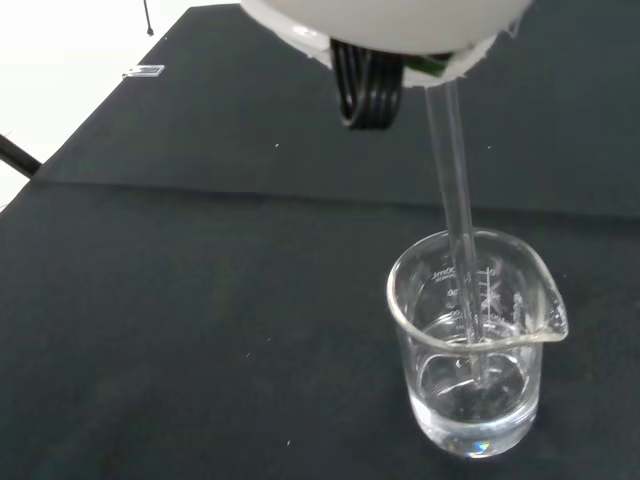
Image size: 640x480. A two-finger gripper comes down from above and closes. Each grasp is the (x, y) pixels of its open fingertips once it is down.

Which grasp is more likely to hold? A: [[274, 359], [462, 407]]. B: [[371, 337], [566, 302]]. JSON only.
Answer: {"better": "B", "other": "finger_hits_object"}

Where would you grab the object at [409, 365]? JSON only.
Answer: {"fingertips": [[374, 325], [579, 324]]}

